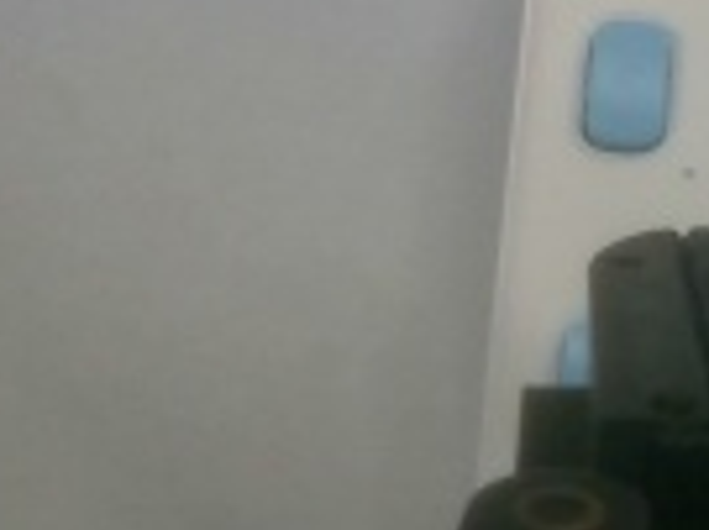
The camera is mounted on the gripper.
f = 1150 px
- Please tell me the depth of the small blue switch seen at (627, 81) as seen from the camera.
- 15.3cm
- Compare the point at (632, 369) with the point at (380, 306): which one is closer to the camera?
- the point at (632, 369)
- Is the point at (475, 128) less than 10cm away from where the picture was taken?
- no
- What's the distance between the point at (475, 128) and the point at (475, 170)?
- 0.7cm
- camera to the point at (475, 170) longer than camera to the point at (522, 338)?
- yes
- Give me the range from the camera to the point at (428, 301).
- 18.7cm
